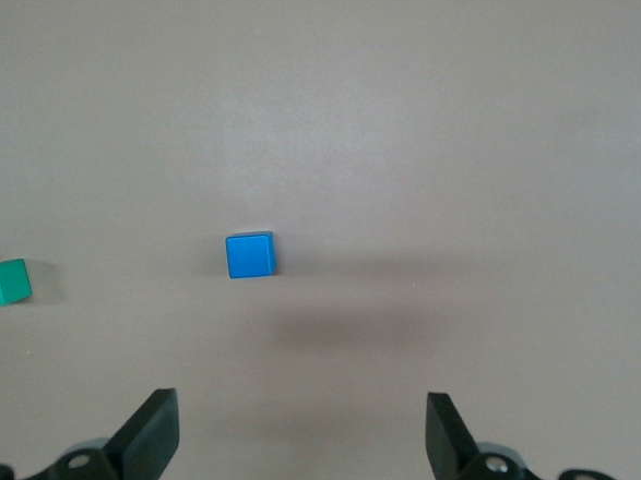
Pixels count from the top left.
<question>depth of the spot at pixel (217, 241)
A: 55 cm B: 98 cm C: 176 cm</question>
<answer>A</answer>
<question>Depth of the spot at pixel (56, 74) from the viewer?
A: 91 cm B: 30 cm C: 52 cm</question>
<answer>C</answer>
<question>Estimate how far from the lens the spot at pixel (494, 192) is.
A: 54 cm B: 234 cm C: 88 cm D: 143 cm</question>
<answer>A</answer>
<question>Which is at less depth: the spot at pixel (585, 476) or the spot at pixel (511, 381)?
A: the spot at pixel (585, 476) B: the spot at pixel (511, 381)</question>
<answer>A</answer>
<question>How much distance separates the camera from the spot at pixel (117, 294)?
A: 56 cm B: 116 cm C: 244 cm D: 26 cm</question>
<answer>A</answer>
<question>Measure the straight-line distance from the spot at pixel (633, 26) to the spot at pixel (585, 476).
A: 111 cm B: 198 cm C: 62 cm D: 35 cm</question>
<answer>C</answer>
